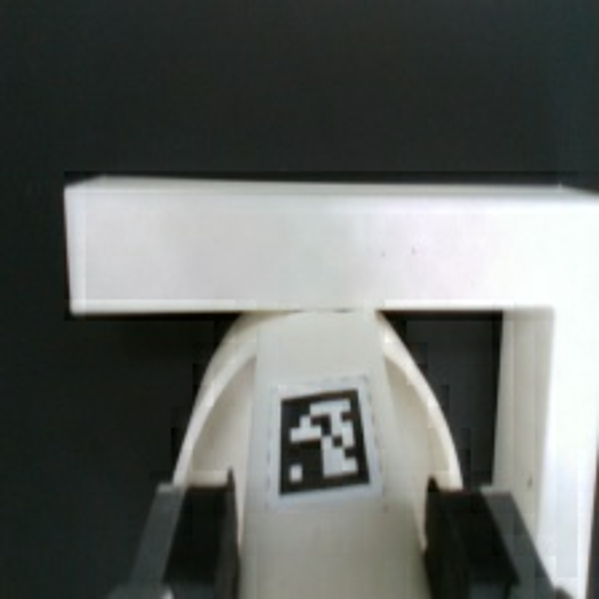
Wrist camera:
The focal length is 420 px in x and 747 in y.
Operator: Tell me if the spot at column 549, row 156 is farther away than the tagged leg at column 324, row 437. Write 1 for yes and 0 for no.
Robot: 1
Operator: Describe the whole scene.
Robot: A white rounded part carrying a square black-and-white marker is at the bottom, between two dark gripper fingers. Just above it, a thick white bar runs across the view and turns downward at the right. The background is plain and very dark.
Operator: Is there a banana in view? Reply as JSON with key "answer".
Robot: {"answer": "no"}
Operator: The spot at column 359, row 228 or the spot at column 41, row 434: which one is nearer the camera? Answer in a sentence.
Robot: Between the spot at column 359, row 228 and the spot at column 41, row 434, the one that comes first in depth is the spot at column 359, row 228.
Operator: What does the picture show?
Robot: A white piece with a black-and-white square marker sits between dark gripper fingers, up against a white bar-shaped frame on a dark background.
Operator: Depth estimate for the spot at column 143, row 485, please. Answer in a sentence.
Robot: Measured from the camera, the spot at column 143, row 485 is 6.5 in away.
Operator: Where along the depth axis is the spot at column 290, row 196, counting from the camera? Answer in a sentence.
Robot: The depth at the spot at column 290, row 196 is 5.0 in.
